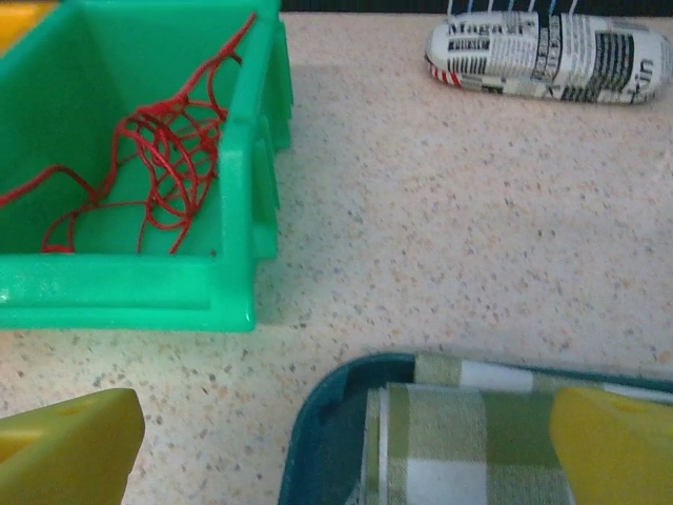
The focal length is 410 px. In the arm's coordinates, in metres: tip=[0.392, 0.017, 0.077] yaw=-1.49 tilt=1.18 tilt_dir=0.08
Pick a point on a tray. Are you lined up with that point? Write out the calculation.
Tray: at (326, 420)
Where the gripper would land if lowered vertically: (346, 476)
Gap right in the image ≈ -0.007 m
Gap up in the image ≈ 0.019 m
Image right, in the arm's axes = (cos(yaw), sin(yaw)) = (cos(-1.49), sin(-1.49)) = (0.081, -0.997)
Image up, in the arm's axes = (-sin(yaw), cos(yaw)) = (0.997, 0.081)
Move = gap right * image right + gap up * image up = -0.007 * (0.081, -0.997) + 0.019 * (0.997, 0.081) = (0.018, 0.009) m
Goal = tip + move = (0.392, 0.017) + (0.018, 0.009) = (0.410, 0.026) m
Length of the move = sqrt(0.018^2 + 0.009^2) = 0.02012 m
Lined up (within 0.02 m)? 0.02012 >= 0.02, so no
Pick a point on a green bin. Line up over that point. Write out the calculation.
Green bin: at (126, 288)
Where the gripper would land if lowered vertically: (346, 476)
Gap right in the image ≈ -0.079 m
Gap up in the image ≈ 0.055 m
Image right, in the arm's axes = (cos(yaw), sin(yaw)) = (cos(-1.49), sin(-1.49)) = (0.081, -0.997)
Image up, in the arm's axes = (-sin(yaw), cos(yaw)) = (0.997, 0.081)
Move = gap right * image right + gap up * image up = -0.079 * (0.081, -0.997) + 0.055 * (0.997, 0.081) = (0.048, 0.083) m
Goal = tip + move = (0.392, 0.017) + (0.048, 0.083) = (0.440, 0.100) m
Length of the move = sqrt(0.048^2 + 0.083^2) = 0.096 m
Lined up to begin with (within 0.02 m)? 0.096 >= 0.02, so no
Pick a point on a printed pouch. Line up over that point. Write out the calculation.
Printed pouch: at (547, 57)
Where the gripper would land if lowered vertically: (346, 476)
Gap right in the image ≈ 0.138 m
Gap up in the image ≈ 0.242 m
Image right, in the arm's axes = (cos(yaw), sin(yaw)) = (cos(-1.49), sin(-1.49)) = (0.081, -0.997)
Image up, in the arm's axes = (-sin(yaw), cos(yaw)) = (0.997, 0.081)
Move = gap right * image right + gap up * image up = 0.138 * (0.081, -0.997) + 0.242 * (0.997, 0.081) = (0.252, -0.118) m
Goal = tip + move = (0.392, 0.017) + (0.252, -0.118) = (0.644, -0.101) m
Length of the move = sqrt(0.252^2 + (-0.118)^2) = 0.278 m
Lined up to begin with (within 0.02 m)? 0.278 >= 0.02, so no
